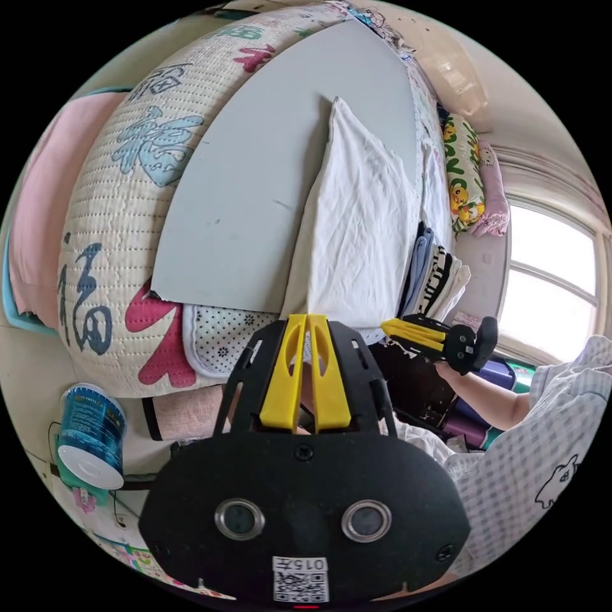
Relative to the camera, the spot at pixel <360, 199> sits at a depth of 0.242 m.
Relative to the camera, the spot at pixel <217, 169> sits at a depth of 0.126 m.
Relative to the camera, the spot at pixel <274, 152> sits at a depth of 0.153 m.
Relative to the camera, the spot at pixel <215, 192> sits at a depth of 0.134 m.
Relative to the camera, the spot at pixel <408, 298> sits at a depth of 0.541 m.
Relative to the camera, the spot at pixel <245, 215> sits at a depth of 0.160 m.
